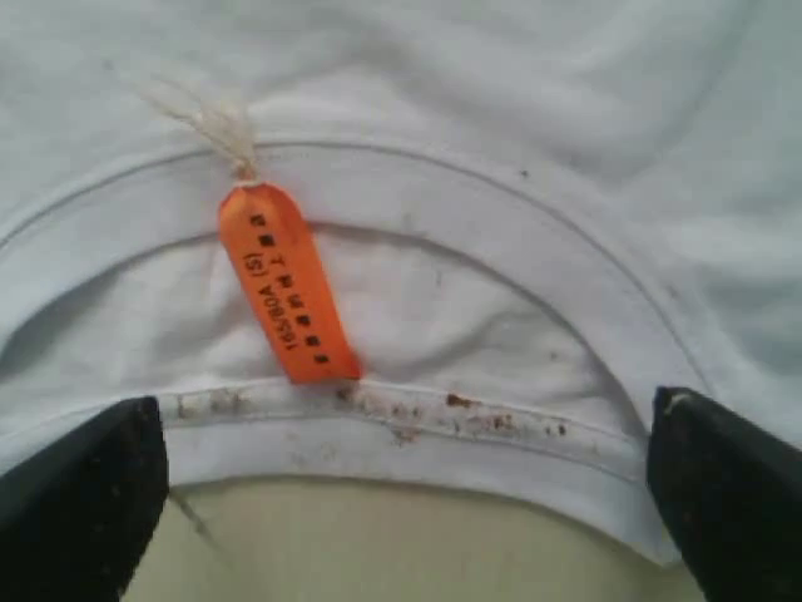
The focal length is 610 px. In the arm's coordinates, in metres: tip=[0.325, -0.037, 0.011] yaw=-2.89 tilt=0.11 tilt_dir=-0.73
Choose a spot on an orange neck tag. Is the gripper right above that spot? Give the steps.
Orange neck tag: at (266, 235)
Going straight down, the gripper lands at: (413, 371)
Gap right in the picture ≈ -0.033 m
Gap up in the picture ≈ 0.034 m
Picture right, in the arm's axes = (cos(yaw), sin(yaw)) = (cos(-2.89), sin(-2.89)) = (-0.969, -0.249)
Picture up, in the arm's axes = (-sin(yaw), cos(yaw)) = (0.249, -0.969)
Move = gap right · picture right + gap up · picture up = -0.033 · (-0.969, -0.249) + 0.034 · (0.249, -0.969) = (0.040, -0.025) m
Goal = tip + move = (0.325, -0.037) + (0.040, -0.025) = (0.365, -0.062) m
Length of the move = √(0.040² + (-0.025)²) = 0.047 m
Lined up (within 0.02 m)? 0.047 ≥ 0.02, so no
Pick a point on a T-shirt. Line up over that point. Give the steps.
T-shirt: at (544, 191)
Going straight down, the gripper lands at: (413, 371)
Gap right in the picture ≈ 0.029 m
Gap up in the picture ≈ 0.043 m
Picture right, in the arm's axes = (cos(yaw), sin(yaw)) = (cos(-2.89), sin(-2.89)) = (-0.969, -0.249)
Picture up, in the arm's axes = (-sin(yaw), cos(yaw)) = (0.249, -0.969)
Move = gap right · picture right + gap up · picture up = 0.029 · (-0.969, -0.249) + 0.043 · (0.249, -0.969) = (-0.017, -0.049) m
Goal = tip + move = (0.325, -0.037) + (-0.017, -0.049) = (0.308, -0.086) m
Length of the move = √((-0.017)² + (-0.049)²) = 0.052 m
Lined up before the move (within 0.02 m)? 0.052 ≥ 0.02, so no
